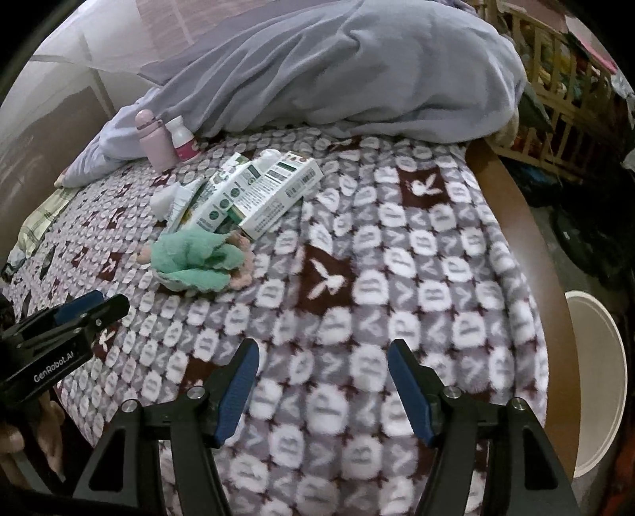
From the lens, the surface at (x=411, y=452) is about 4 in away.
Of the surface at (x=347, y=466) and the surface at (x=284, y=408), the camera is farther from the surface at (x=284, y=408).
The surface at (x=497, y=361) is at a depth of 5 in.
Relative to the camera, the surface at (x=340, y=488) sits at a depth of 4 in.
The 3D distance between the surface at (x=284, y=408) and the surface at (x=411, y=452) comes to 3 in.
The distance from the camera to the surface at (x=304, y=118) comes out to 13 in.
